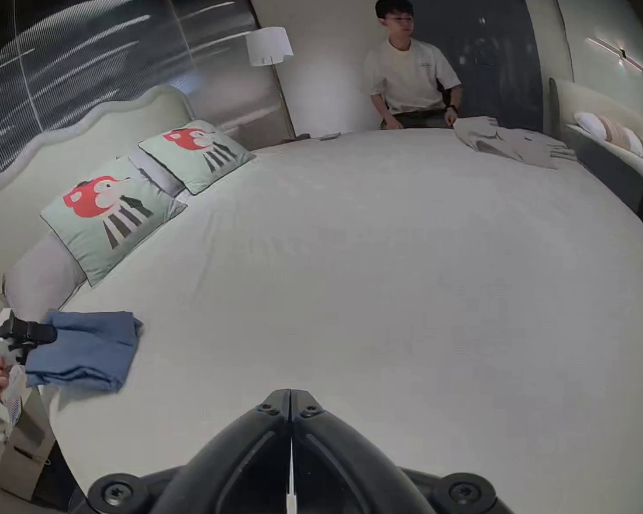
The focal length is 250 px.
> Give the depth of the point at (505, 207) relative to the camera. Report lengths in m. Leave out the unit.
0.378
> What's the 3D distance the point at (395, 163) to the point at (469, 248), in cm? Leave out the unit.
40.2
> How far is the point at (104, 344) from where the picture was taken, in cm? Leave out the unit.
27.0
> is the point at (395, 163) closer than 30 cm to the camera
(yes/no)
No
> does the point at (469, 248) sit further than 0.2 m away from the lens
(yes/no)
Yes
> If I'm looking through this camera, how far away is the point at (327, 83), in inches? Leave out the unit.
87.3
